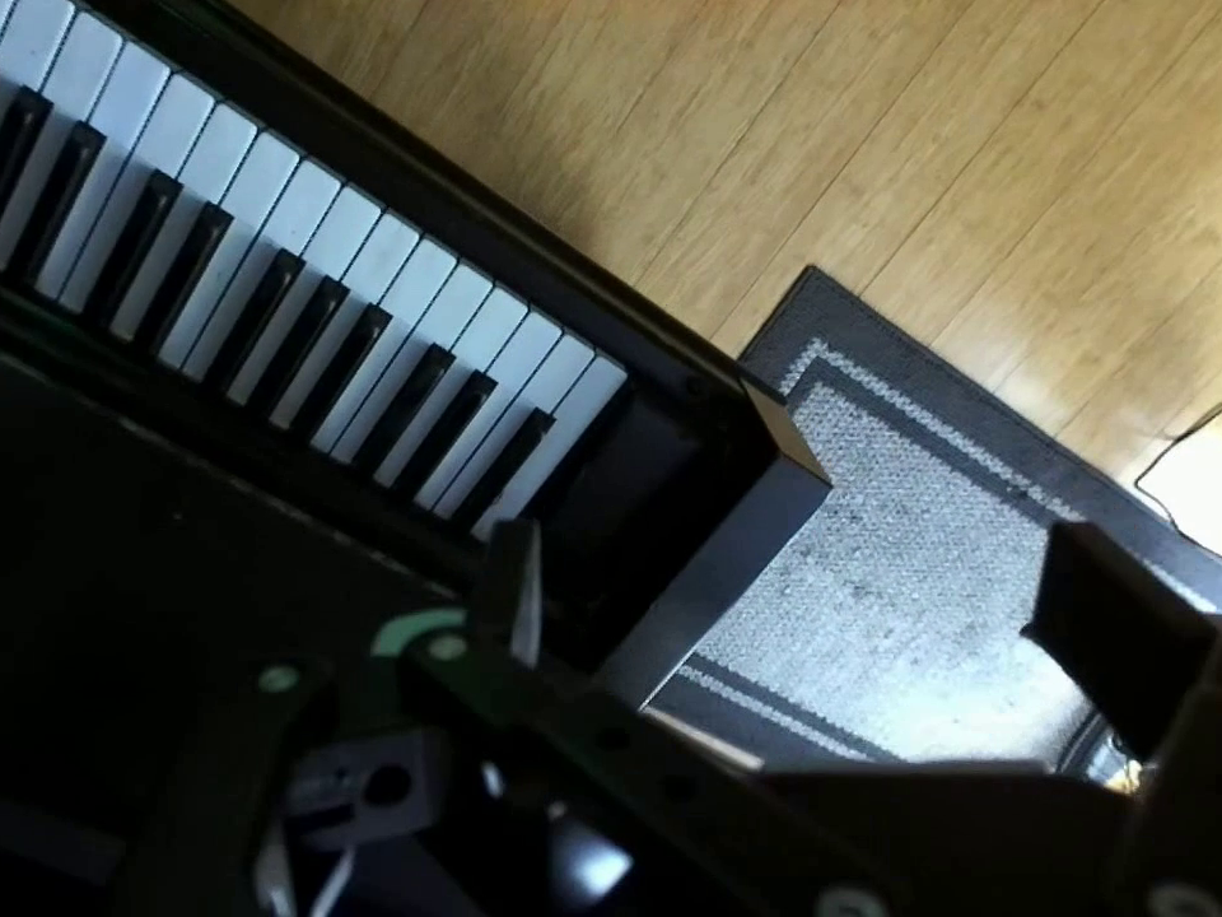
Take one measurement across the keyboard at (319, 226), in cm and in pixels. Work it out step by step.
True size ≈ 19.2 cm
Endpoints: (208, 409), (385, 119)
Apparent size = √((385 - 208)² + (409 - 119)²) = 340 px
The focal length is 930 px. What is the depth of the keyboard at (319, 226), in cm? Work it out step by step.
Depth = focal length · true size / apparent size = 930 · 19.2 / 340 = 52.5 cm
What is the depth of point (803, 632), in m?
1.539
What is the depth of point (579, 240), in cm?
130.8
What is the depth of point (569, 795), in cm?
8.6
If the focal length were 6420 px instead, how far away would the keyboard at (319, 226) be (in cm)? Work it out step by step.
Depth = focal length · true size / apparent size = 6420 · 19.2 / 340 = 362.5 cm
